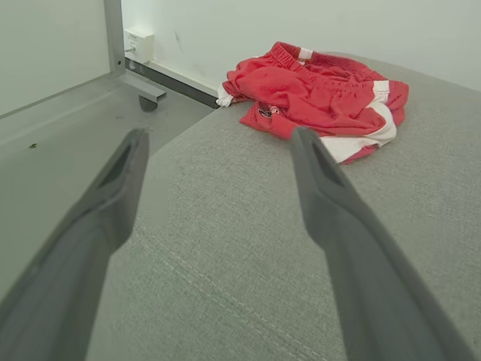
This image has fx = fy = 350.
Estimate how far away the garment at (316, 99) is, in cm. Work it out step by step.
Physical size ≈ 18.9 cm
Edges: (236, 68), (397, 131)
Size in pixels = √((397 - 236)² + (131 - 68)²) = 173 px
Depth = focal length × physical size / size in pixels = 350 × 18.9 / 173 = 38.2 cm
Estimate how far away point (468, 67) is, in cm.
63.6
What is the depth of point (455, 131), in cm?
37.9
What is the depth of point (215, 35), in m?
0.932
